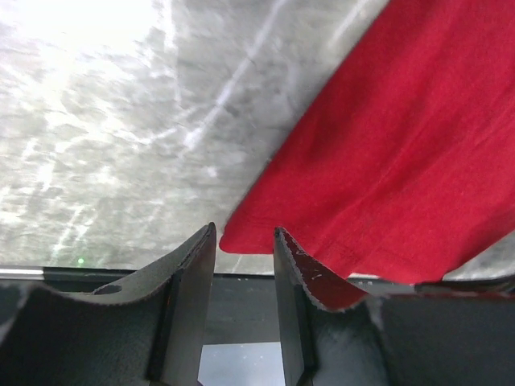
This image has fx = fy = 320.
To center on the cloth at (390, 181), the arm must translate right.
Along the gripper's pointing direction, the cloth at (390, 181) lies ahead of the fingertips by 2 in.
